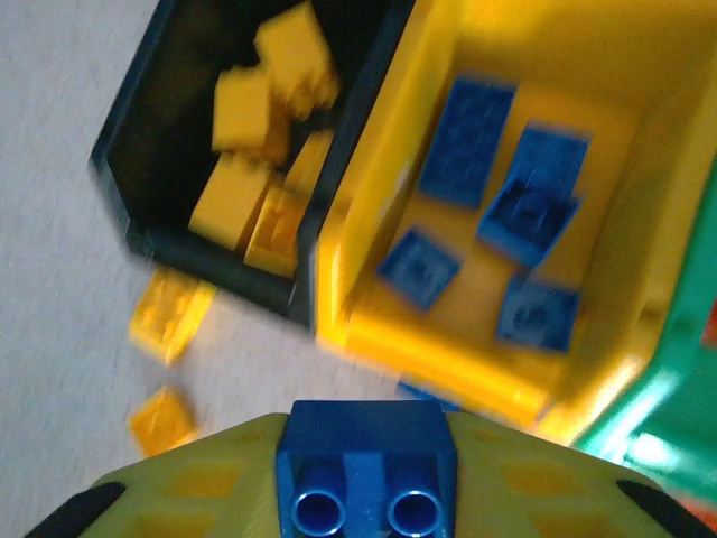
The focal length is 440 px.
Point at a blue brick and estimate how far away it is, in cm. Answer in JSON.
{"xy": [462, 156], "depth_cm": 21.6}
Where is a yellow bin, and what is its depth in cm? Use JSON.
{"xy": [621, 72], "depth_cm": 19.8}
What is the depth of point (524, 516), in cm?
5.5
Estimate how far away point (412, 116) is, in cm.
19.0
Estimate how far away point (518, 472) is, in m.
0.070
